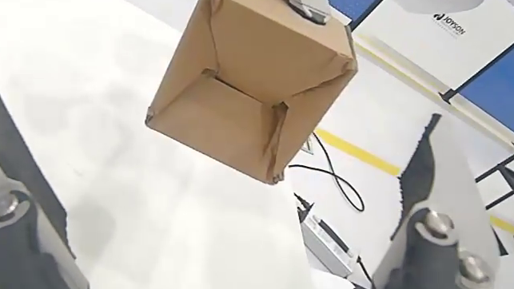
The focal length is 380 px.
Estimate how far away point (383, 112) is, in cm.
273.8
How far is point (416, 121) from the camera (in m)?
2.99
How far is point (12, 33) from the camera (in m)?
0.43
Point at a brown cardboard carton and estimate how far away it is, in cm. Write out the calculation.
Location: (252, 69)
Edge pixels: (179, 41), (325, 114)
Size in the image = √((325 - 179)² + (114 - 41)²) = 163 px
True size ≈ 7.7 cm
Distance from the camera = focal length · true size / size in the image = 380 · 7.7 / 163 = 18.0 cm
